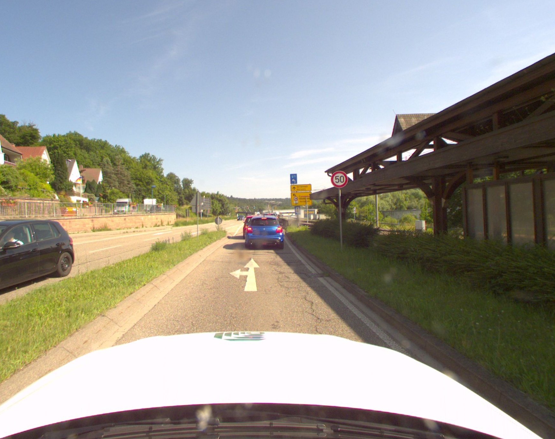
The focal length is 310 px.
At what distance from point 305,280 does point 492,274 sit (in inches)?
131

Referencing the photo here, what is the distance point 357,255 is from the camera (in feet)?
31.5

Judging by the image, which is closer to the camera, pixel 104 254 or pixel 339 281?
pixel 339 281

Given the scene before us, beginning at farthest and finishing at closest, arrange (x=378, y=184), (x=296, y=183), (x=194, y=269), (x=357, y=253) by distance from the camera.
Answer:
(x=296, y=183), (x=378, y=184), (x=357, y=253), (x=194, y=269)

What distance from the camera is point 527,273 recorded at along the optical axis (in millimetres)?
5175

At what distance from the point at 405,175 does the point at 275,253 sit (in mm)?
5239

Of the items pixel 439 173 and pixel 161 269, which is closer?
pixel 161 269

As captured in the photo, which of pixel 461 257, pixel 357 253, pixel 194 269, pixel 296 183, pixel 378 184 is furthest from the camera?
pixel 296 183

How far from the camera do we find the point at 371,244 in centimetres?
1036

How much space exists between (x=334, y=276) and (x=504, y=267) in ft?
10.1

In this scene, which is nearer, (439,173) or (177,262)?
(177,262)

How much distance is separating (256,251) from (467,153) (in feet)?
24.7

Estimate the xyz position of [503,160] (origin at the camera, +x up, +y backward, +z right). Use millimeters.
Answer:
(1518, -8926, 5737)

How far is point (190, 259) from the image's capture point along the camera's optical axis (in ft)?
30.9

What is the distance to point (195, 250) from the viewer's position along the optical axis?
11151mm

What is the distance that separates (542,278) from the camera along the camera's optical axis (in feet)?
16.1

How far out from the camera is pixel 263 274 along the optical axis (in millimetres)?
7852

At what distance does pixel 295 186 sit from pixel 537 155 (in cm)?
1980

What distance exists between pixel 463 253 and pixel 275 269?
13.6 ft

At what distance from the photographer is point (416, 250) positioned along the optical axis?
7.93 meters

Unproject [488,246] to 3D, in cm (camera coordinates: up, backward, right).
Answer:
(-48, -634, 380)

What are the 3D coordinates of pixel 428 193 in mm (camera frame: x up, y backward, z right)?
(903, -11731, 5152)

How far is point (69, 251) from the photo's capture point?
24.7 feet
